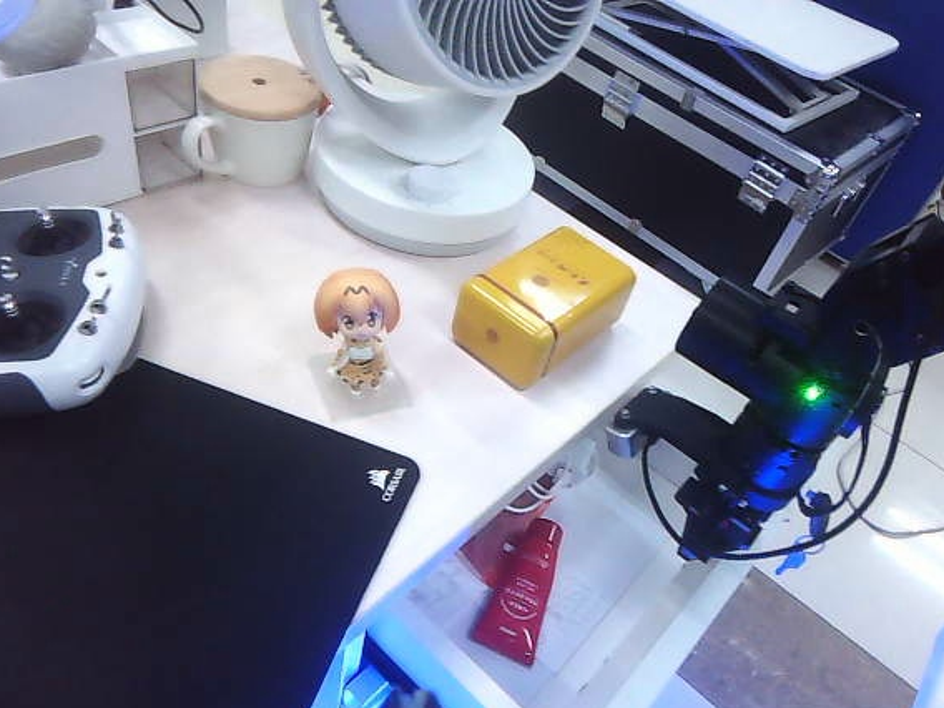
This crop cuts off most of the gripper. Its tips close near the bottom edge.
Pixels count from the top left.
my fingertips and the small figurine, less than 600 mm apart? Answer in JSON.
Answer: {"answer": true}
